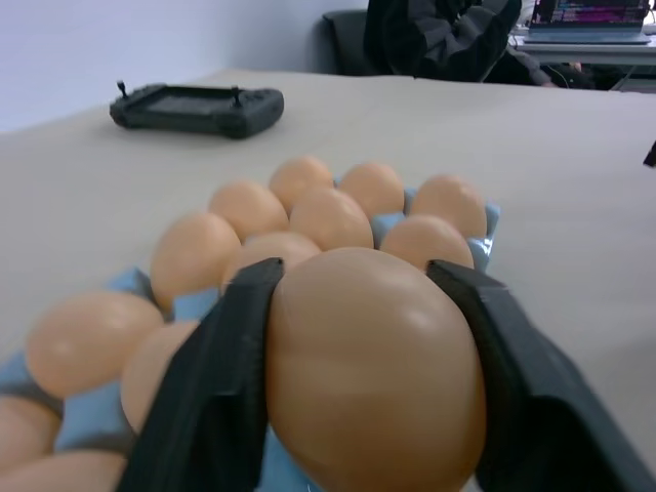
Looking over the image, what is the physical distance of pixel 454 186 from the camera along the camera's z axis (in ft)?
0.760

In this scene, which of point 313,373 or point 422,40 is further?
point 422,40

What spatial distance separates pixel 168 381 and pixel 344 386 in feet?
0.090

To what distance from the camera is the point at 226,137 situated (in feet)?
1.674

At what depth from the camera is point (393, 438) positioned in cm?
6.3

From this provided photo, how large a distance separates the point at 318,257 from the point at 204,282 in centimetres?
12.0

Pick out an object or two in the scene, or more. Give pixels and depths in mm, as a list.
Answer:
- egg (373, 370): 65 mm

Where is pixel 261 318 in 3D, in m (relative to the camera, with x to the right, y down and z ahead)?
(-0.012, 0.013, 0.072)

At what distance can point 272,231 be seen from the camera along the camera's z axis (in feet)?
0.733

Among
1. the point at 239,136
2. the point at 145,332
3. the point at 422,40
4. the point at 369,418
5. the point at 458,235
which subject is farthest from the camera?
the point at 422,40

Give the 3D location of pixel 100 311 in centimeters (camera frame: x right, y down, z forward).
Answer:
(-8.8, 2.4, 15.5)

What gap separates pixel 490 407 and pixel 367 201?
0.192 m

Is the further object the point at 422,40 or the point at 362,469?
the point at 422,40

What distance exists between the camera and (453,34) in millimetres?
850

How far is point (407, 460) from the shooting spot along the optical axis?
62 mm

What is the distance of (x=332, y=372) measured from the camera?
0.067 meters

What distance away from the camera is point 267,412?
0.072 meters
